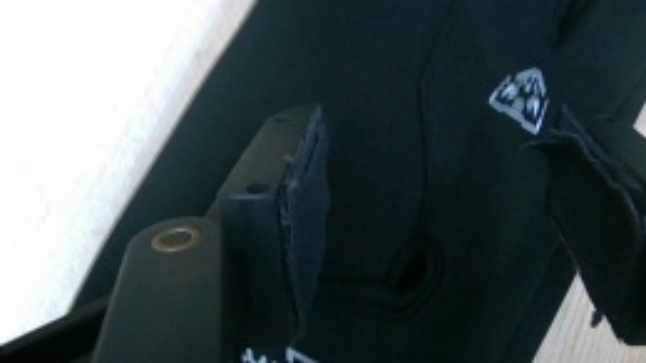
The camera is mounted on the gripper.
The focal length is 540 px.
Would the black glove get closer to the centre if the camera's view shifted right? Answer: yes
Does the black glove lie within pixel columns 0 to width / 2? Answer: no
